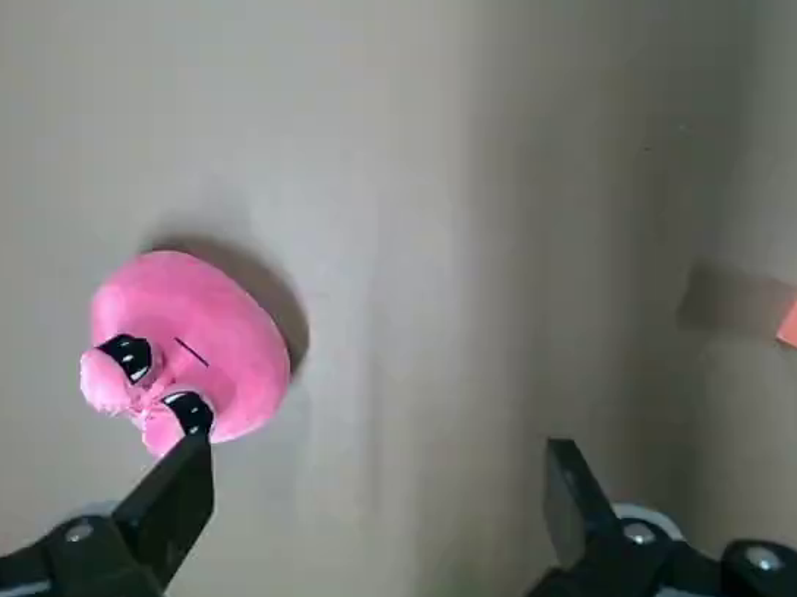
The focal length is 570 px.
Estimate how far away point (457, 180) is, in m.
0.576
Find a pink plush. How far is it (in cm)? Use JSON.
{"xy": [207, 341], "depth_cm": 48.3}
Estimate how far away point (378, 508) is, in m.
0.651
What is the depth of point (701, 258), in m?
0.594
